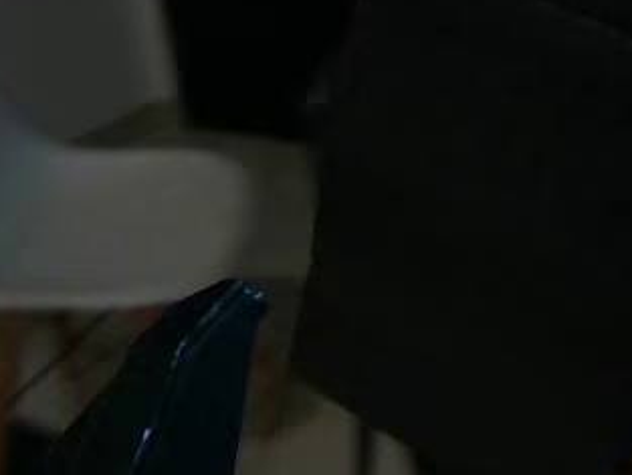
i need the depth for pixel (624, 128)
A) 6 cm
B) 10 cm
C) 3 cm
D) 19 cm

D

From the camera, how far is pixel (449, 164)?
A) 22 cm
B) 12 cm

A

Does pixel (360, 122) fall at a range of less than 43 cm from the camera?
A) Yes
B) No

A

